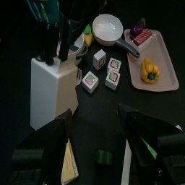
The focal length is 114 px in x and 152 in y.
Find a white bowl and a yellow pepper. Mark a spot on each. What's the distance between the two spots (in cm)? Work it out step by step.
White bowl: pixel (108, 28), depth ≈ 45.6 cm
Yellow pepper: pixel (150, 70), depth ≈ 32.6 cm
Difference in the image plane ≈ 17.8 cm
Depth difference = 45.6 - 32.6 = 13.0 cm
Total distance = sqrt(difference in the image plane^2 + depth difference^2) = sqrt(17.8^2 + 13.0^2) = 22.0 cm
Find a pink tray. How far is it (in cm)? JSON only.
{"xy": [165, 73], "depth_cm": 38.0}
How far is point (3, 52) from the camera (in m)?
0.398
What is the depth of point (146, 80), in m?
0.345
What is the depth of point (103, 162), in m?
0.203
